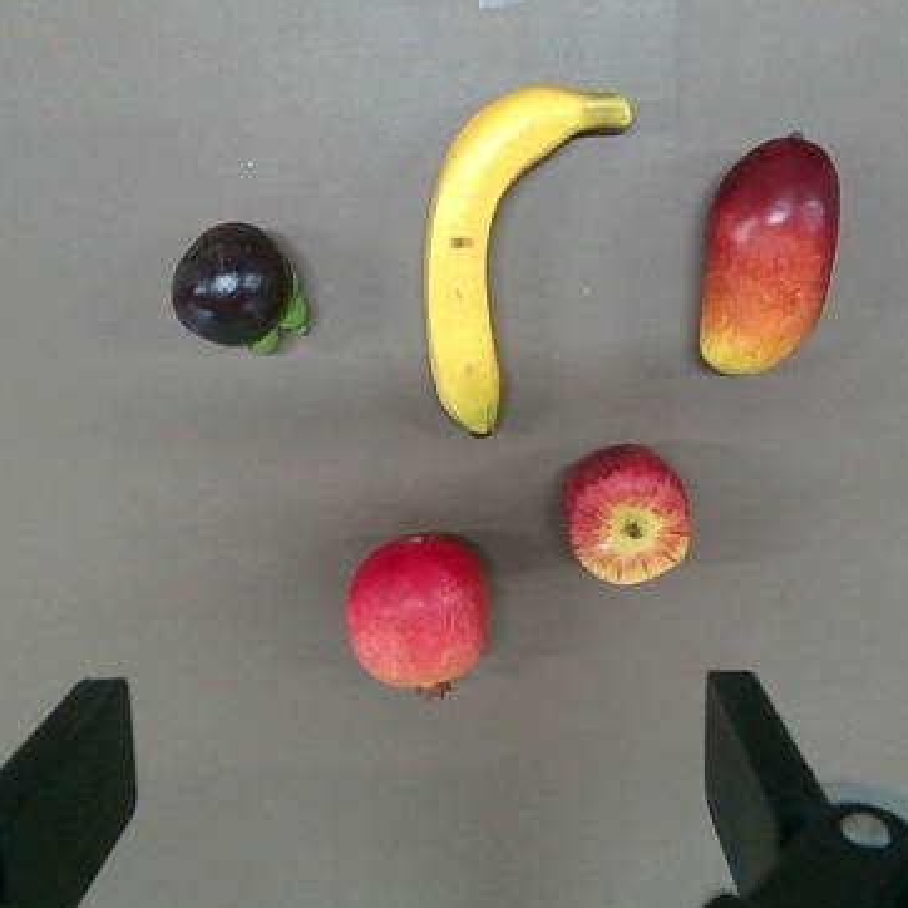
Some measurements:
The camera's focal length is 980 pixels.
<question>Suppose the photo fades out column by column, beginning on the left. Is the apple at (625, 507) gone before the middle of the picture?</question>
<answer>no</answer>
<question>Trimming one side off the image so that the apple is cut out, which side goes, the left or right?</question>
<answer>right</answer>
